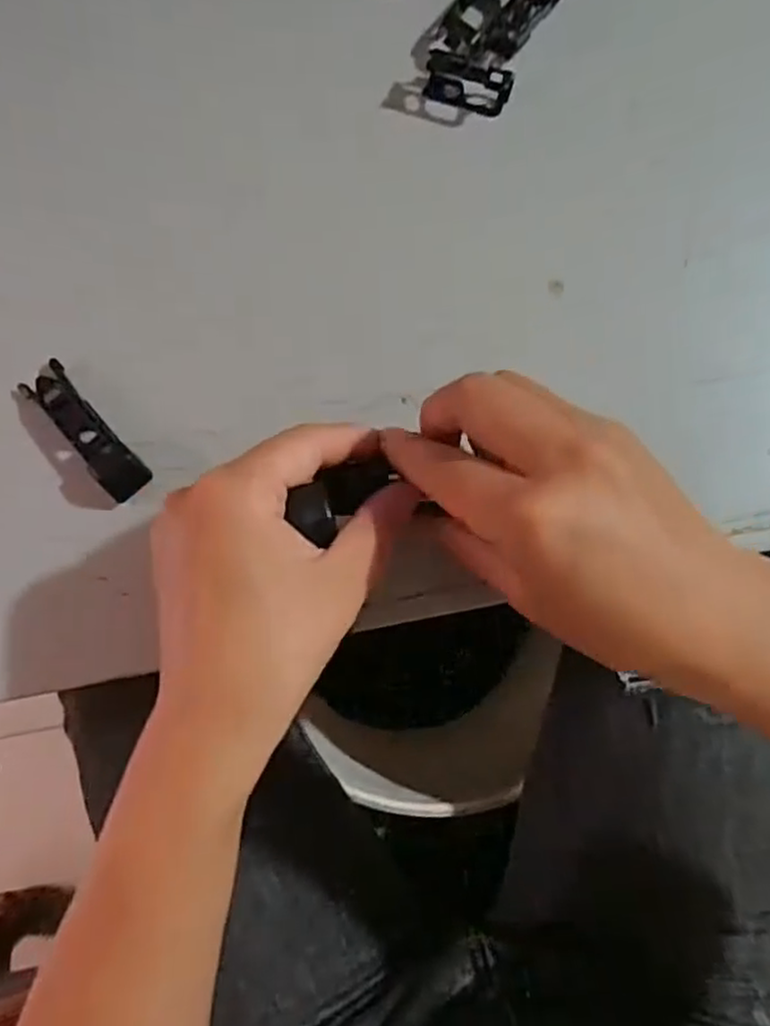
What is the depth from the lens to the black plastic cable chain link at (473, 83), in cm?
32.6
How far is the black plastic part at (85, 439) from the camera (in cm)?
29.5
